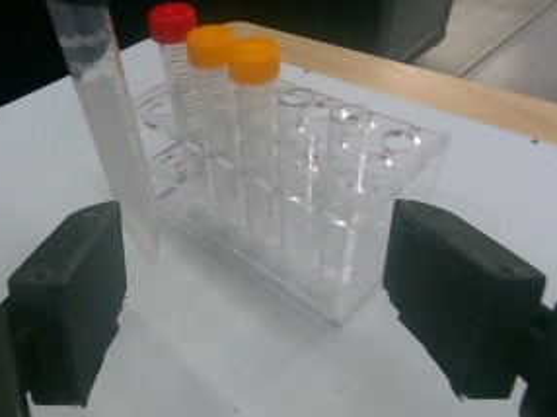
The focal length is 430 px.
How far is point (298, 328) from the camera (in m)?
0.216
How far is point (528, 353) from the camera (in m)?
0.070
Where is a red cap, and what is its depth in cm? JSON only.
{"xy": [172, 26], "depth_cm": 18.5}
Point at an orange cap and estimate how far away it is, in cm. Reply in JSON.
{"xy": [256, 53], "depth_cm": 16.4}
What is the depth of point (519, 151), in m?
0.296
